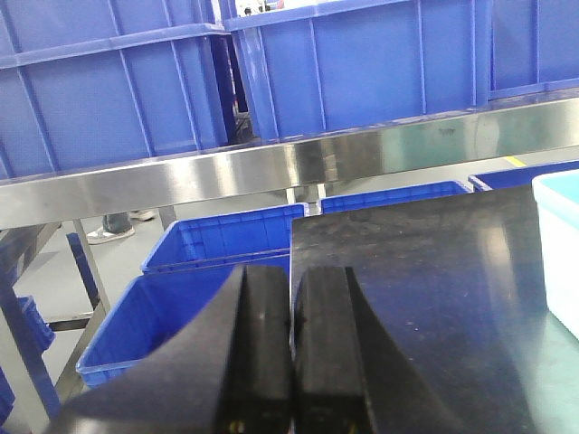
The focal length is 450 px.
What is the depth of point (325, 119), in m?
0.60
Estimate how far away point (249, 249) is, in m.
1.39
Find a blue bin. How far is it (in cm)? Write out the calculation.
Position in the image: (345, 63)
Endpoints: (243, 80), (489, 41)
Size in the image = sqrt((489 - 243)**2 + (80 - 41)**2) = 249 px
Physical size ~ 32.0 cm
Distance from the camera = focal length * physical size / size in the image = 450 * 32.0 / 249 = 57.8 cm
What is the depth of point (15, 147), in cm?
61.6
